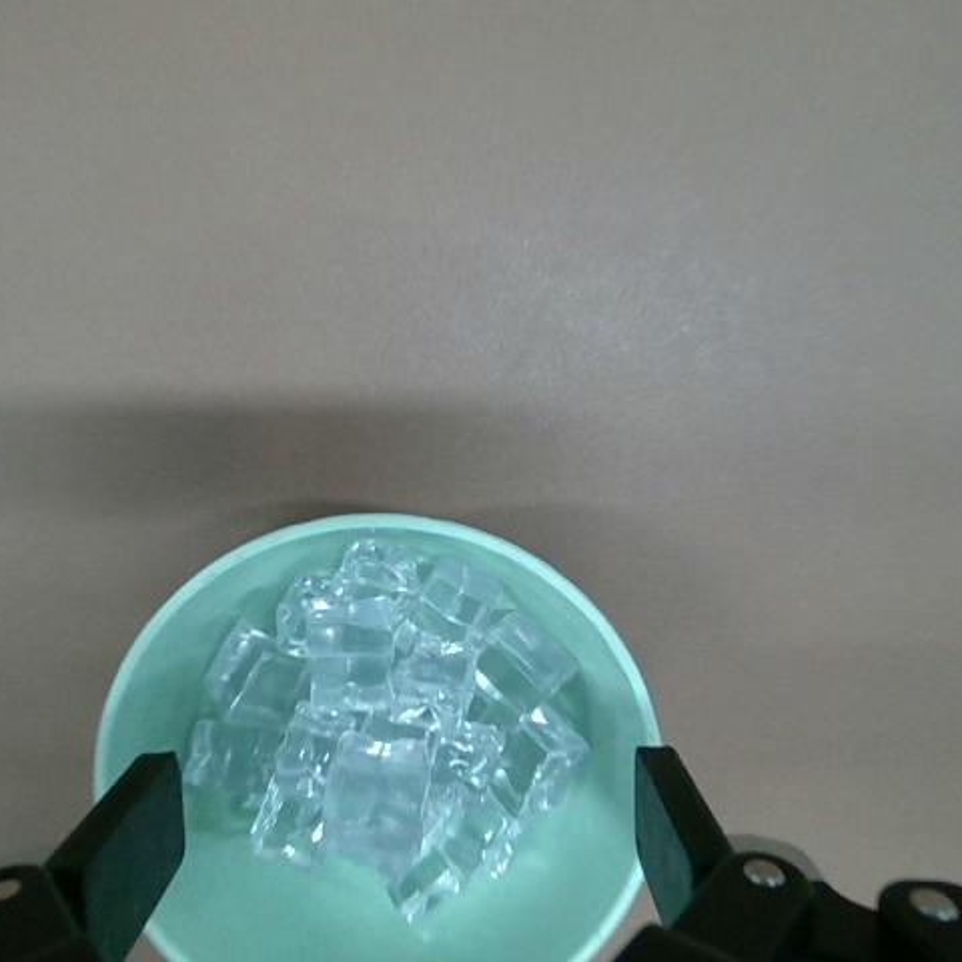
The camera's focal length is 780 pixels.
the ice at column 546, row 750, width
Roughly is fine. Say it as you would aloud. Answer: Twenty millimetres.
how far away is the ice at column 546, row 750 from the camera in this shot
Roughly is fine. Say it as you would aloud. Answer: Two hundred three millimetres.
For this image, determine the depth of the bowl at column 235, row 906. Roughly is fine. Say it as you would aloud. Answer: Two hundred two millimetres.
